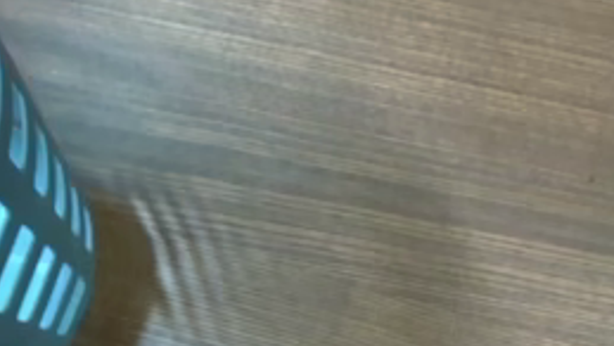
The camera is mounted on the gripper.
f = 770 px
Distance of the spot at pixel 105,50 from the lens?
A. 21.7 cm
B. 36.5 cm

B

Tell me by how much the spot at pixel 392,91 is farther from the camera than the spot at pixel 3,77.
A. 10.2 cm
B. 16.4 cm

B

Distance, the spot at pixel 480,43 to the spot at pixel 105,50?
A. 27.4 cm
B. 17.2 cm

B

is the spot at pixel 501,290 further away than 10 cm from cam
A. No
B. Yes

B

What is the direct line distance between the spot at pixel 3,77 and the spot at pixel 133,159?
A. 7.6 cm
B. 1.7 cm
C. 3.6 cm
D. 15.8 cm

D

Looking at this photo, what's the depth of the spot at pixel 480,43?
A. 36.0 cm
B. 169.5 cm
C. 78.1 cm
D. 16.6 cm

A

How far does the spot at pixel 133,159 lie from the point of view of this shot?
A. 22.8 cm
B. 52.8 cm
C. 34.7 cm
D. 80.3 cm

C

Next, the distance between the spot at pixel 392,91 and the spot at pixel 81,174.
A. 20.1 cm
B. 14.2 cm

B

